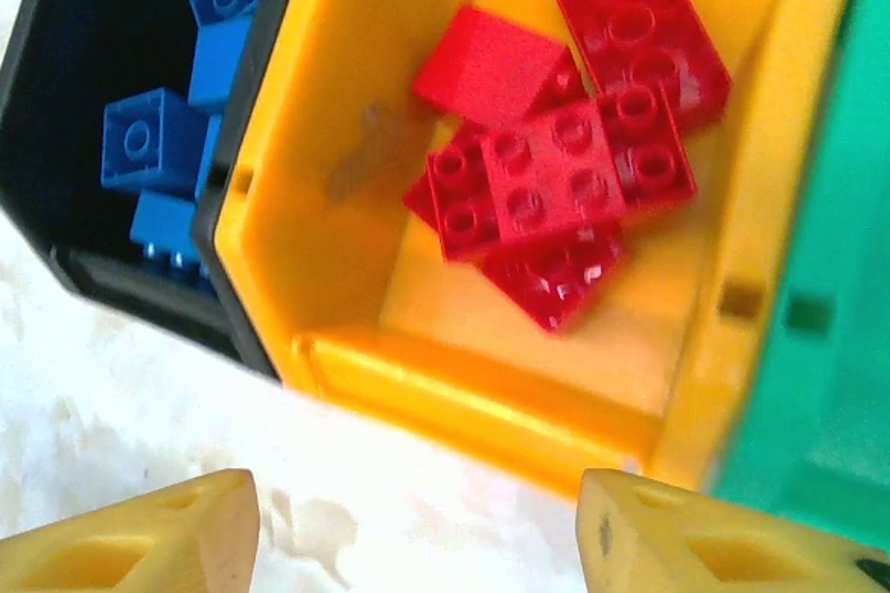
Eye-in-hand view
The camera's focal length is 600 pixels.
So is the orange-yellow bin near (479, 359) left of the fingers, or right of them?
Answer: right
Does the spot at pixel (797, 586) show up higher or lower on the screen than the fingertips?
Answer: lower
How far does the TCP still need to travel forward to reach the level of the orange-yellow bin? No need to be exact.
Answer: ~0.09 meters
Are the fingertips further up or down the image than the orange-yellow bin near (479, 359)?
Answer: down
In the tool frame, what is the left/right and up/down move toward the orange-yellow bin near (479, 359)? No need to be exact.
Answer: right 0.02 meters; down 0.04 meters
